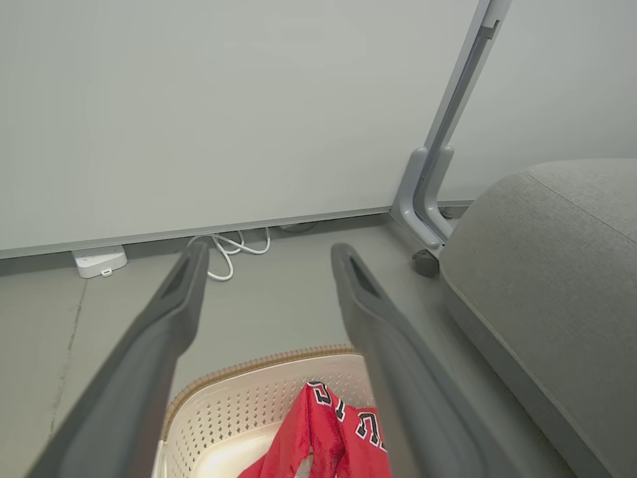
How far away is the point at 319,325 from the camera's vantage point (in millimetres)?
637

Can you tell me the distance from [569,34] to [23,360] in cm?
121.9

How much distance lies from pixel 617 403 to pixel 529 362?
0.107 meters

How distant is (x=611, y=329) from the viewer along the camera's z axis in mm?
393

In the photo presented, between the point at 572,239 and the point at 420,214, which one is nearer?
the point at 572,239

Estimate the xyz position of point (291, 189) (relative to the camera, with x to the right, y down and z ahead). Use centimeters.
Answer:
(-5.9, -10.7, 70.4)

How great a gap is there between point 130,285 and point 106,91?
1.201ft

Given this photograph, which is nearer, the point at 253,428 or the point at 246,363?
the point at 246,363

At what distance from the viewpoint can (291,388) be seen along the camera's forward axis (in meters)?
0.433

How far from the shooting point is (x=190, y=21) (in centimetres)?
43.7

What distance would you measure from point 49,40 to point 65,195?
0.249 meters

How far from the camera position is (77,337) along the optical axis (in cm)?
51.6

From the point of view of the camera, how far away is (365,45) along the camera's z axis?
0.564 meters

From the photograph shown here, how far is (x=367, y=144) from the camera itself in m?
0.708

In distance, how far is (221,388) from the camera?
37.4cm

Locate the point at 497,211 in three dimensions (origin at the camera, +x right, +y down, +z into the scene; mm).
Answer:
(273, -42, 528)

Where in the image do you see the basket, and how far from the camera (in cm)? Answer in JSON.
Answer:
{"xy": [254, 400], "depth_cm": 41.9}

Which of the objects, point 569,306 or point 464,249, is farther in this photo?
point 464,249
